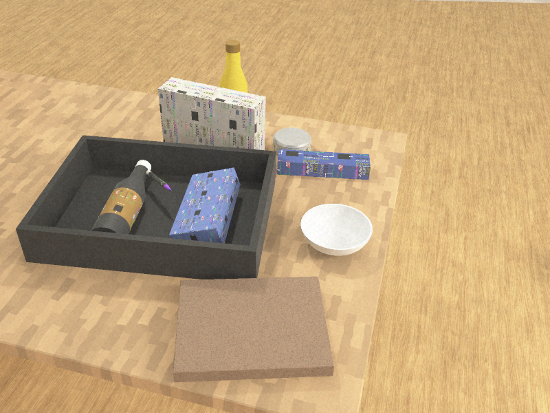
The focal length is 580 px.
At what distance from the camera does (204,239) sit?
3.302ft

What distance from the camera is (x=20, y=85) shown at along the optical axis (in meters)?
1.52

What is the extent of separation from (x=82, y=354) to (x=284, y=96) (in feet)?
6.96

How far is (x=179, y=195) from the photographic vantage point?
1.16 m

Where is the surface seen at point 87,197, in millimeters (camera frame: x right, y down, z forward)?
(-370, -18, 1152)

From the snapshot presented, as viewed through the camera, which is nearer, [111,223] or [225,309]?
[225,309]

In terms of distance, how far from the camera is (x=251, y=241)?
95.2 centimetres

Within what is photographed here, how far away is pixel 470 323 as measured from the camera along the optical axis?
1.72m

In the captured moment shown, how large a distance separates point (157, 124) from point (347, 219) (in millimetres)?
554

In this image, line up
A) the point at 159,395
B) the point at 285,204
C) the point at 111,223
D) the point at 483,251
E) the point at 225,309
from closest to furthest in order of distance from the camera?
the point at 225,309 → the point at 111,223 → the point at 285,204 → the point at 159,395 → the point at 483,251

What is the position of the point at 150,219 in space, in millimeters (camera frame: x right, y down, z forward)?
(-236, 25, 1102)

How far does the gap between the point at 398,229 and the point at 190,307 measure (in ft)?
4.19

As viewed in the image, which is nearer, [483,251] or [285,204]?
[285,204]

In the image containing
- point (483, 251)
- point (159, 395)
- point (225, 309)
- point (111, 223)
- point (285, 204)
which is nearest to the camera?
point (225, 309)

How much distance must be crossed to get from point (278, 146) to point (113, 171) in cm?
35.5

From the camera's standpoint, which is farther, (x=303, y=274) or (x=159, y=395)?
(x=159, y=395)

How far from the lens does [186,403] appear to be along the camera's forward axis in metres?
1.48

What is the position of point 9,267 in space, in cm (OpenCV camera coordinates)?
(-45.3, 10.4, 99.7)

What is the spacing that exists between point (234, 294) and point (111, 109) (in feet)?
2.35

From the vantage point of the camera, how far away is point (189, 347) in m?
0.85

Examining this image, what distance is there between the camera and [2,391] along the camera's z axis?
1497mm

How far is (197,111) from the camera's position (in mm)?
1182

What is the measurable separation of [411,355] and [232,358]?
3.033 feet
